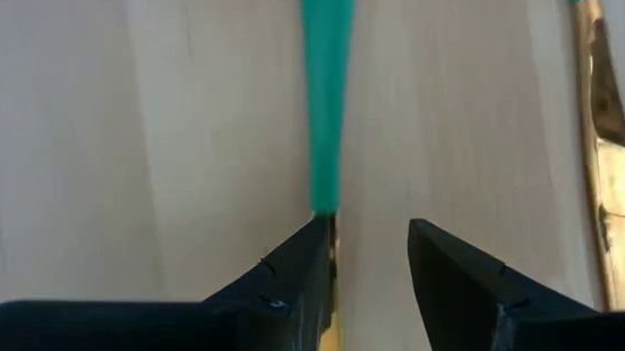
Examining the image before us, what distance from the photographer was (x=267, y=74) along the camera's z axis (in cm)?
12.3

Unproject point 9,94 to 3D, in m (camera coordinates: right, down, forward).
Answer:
(-0.094, -0.025, 0.116)

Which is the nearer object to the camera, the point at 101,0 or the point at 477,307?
the point at 477,307

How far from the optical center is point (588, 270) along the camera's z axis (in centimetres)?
12.9

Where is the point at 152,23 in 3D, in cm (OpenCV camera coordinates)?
(-5.2, -5.0, 12.0)

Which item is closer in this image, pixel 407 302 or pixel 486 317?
pixel 486 317

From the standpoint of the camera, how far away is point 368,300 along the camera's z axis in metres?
0.12

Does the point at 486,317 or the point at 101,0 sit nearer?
the point at 486,317

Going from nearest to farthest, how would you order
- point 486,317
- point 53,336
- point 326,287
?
point 53,336 → point 486,317 → point 326,287

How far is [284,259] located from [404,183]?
63 millimetres

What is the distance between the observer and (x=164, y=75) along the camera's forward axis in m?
0.12

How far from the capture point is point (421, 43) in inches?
5.00

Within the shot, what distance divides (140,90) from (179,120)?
1.6 cm

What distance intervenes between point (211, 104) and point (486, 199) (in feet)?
0.33

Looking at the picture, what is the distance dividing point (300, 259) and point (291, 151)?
0.171 ft

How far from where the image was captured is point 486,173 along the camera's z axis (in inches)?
5.01

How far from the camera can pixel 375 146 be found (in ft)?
0.41

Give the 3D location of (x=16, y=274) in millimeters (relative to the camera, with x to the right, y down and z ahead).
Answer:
(-91, 30, 115)

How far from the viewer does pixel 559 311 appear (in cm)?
5.4

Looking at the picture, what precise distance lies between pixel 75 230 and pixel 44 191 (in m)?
0.01

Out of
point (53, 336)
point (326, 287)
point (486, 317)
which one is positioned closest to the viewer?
point (53, 336)

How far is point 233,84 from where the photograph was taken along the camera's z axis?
122mm

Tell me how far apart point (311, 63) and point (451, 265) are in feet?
0.26
